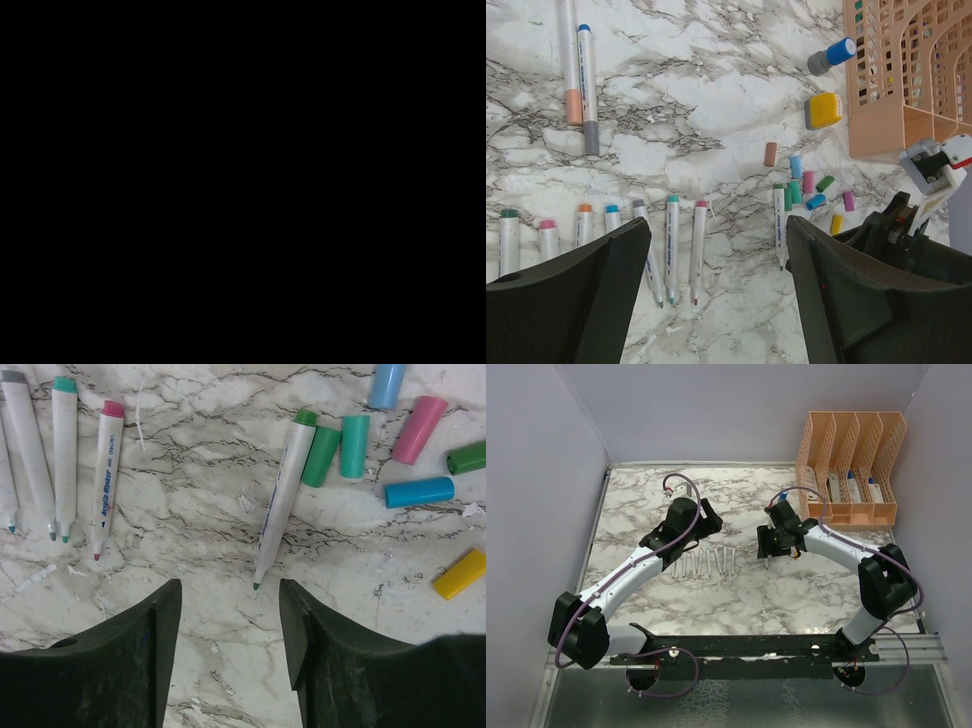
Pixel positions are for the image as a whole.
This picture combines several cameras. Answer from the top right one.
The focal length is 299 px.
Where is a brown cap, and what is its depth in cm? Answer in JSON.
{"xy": [770, 154], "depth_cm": 38.2}
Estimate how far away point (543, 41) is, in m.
0.27
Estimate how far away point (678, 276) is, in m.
0.32
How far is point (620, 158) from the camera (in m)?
0.29
